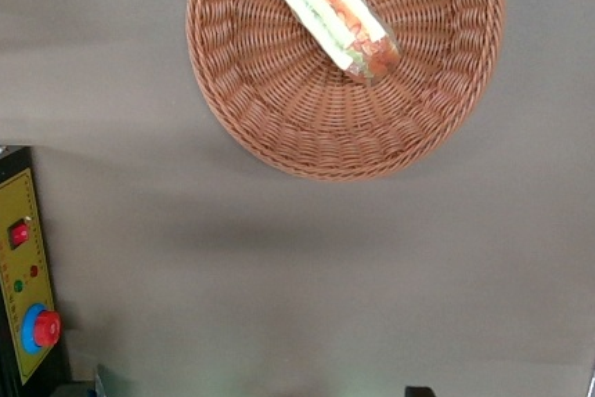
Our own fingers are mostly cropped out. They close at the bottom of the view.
**Q: lateral offset of the sandwich from the end effector's fingertips. Use cm. A rough figure will do.**
right 5 centimeters

**How far is the sandwich from me, looking through this camera (cm)? A rough figure will do.**
around 45 centimeters

**In this picture, how far from the camera is the basket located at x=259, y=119 (cm)? A rough figure will do.**
around 56 centimeters

